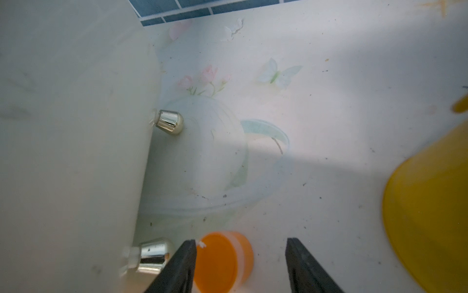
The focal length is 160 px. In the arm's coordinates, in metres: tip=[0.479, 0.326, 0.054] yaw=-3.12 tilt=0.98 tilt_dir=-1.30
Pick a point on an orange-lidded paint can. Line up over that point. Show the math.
Orange-lidded paint can: pixel (223, 261)
Spot straight below the gripper: (251, 245)
Error right in the picture ≈ -0.010 m
Error up in the picture ≈ -0.008 m
Picture right, in the arm's axes = (cos(yaw), sin(yaw)) = (cos(-3.12), sin(-3.12)) = (-1.000, -0.022)
Picture up, in the arm's axes = (-sin(yaw), cos(yaw)) = (0.022, -1.000)
Move = error right × picture right + error up × picture up = -0.010 × (-1.000, -0.022) + (-0.008) × (0.022, -1.000) = (0.010, 0.008) m
Goal = tip + move = (0.479, 0.326) + (0.010, 0.008) = (0.489, 0.334) m
Length of the move = √(0.010² + 0.008²) = 0.013 m
Lined up before moving (within 0.02 m)? 0.013 < 0.02, so yes
